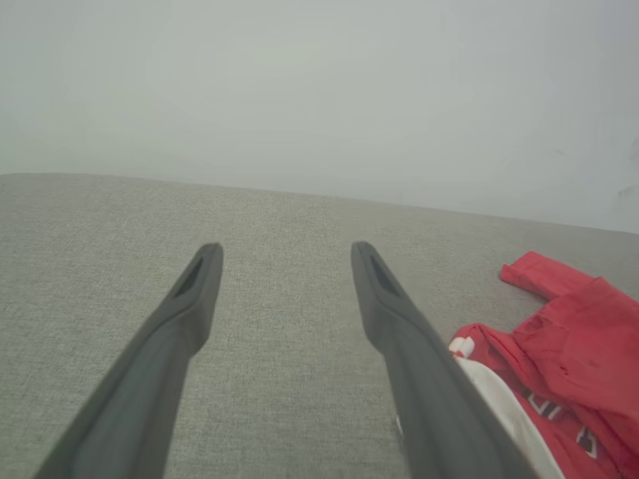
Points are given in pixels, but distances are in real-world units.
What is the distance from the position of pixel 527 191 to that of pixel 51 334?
0.775 metres

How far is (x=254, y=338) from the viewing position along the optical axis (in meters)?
0.224

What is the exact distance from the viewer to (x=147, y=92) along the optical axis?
19.69 inches

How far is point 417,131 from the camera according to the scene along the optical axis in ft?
1.908

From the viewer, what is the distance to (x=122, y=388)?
60mm

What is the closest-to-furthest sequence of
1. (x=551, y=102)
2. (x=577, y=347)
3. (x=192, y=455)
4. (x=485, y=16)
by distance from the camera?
(x=192, y=455) → (x=577, y=347) → (x=485, y=16) → (x=551, y=102)

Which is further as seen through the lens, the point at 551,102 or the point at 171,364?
the point at 551,102

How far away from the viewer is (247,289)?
26.0 cm

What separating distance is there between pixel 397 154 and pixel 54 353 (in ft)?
1.840

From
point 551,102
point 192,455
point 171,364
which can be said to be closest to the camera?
point 171,364

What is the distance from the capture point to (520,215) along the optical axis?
0.702m

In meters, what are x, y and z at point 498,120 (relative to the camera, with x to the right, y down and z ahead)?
(0.317, -0.211, 0.587)

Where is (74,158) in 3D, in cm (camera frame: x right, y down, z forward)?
(-43.9, -14.6, 54.4)

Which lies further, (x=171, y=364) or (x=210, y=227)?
(x=210, y=227)

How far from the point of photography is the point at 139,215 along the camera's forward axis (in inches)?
12.97

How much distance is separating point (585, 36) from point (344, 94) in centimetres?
40.3

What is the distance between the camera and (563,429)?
0.604 feet

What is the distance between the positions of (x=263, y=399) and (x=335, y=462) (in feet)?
0.166

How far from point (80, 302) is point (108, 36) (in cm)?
44.4

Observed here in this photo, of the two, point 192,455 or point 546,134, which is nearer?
point 192,455

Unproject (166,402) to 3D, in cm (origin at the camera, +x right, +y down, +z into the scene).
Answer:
(-3.1, 3.3, 6.5)

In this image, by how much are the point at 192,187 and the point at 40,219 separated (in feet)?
0.562

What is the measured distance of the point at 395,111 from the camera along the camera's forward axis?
1.833 ft
